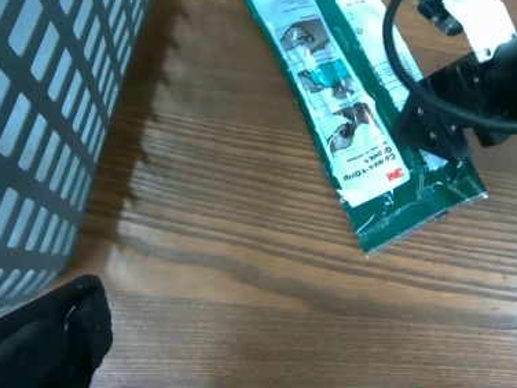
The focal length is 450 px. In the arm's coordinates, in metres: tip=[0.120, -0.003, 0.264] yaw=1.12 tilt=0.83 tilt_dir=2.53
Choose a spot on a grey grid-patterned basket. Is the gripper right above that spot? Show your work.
Grey grid-patterned basket: at (8, 79)
Going straight down, the gripper lands at: (263, 304)
Gap right in the picture ≈ -0.123 m
Gap up in the picture ≈ 0.089 m
Picture right, in the arm's axes = (cos(yaw), sin(yaw)) = (cos(1.12), sin(1.12)) = (0.436, 0.900)
Picture up, in the arm's axes = (-sin(yaw), cos(yaw)) = (-0.900, 0.436)
Move = gap right × picture right + gap up × picture up = -0.123 × (0.436, 0.900) + 0.089 × (-0.900, 0.436) = (-0.134, -0.072) m
Goal = tip + move = (0.120, -0.003) + (-0.134, -0.072) = (-0.014, -0.075) m
Length of the move = √((-0.134)² + (-0.072)²) = 0.152 m
Lined up (within 0.02 m)? 0.152 ≥ 0.02, so no
